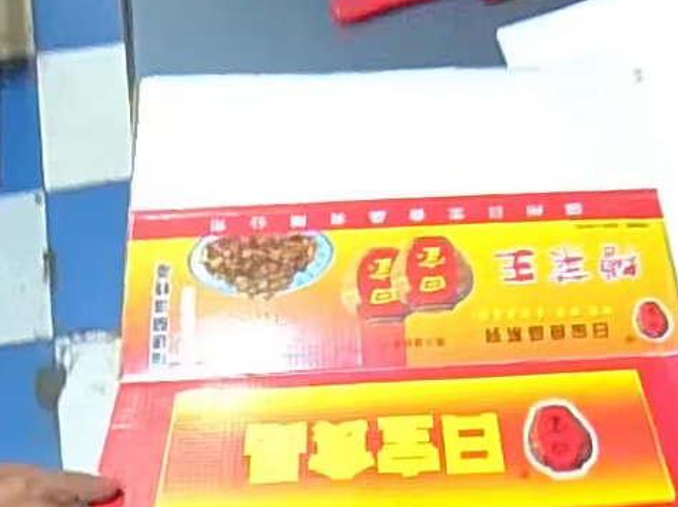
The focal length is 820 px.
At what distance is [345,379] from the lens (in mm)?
471

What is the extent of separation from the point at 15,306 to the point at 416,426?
103.9 centimetres

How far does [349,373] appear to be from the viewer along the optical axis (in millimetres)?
472

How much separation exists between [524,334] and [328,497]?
150mm

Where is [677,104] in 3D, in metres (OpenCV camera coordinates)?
(0.230, -0.101, 0.543)

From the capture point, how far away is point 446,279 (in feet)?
1.601

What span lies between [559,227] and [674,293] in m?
0.083

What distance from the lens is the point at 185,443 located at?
0.440 metres

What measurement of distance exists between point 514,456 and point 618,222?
6.67 inches

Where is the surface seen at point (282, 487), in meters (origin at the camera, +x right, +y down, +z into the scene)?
(-0.029, 0.122, 0.425)

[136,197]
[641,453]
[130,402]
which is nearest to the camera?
[641,453]

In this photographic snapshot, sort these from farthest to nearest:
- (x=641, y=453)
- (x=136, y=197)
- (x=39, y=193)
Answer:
(x=39, y=193), (x=136, y=197), (x=641, y=453)

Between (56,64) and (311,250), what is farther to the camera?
(56,64)

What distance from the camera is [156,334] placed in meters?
0.489

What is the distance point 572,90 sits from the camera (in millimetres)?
553

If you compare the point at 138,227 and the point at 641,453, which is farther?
the point at 138,227

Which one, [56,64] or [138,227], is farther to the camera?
[56,64]

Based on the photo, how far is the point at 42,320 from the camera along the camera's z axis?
52.34 inches

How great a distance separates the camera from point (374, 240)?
49.9 centimetres

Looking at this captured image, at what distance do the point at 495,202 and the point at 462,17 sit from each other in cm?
15.1

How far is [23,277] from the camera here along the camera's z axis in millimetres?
1337

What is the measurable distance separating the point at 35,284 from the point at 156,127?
885mm

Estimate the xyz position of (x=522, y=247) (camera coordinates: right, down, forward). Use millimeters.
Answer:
(113, -3, 494)
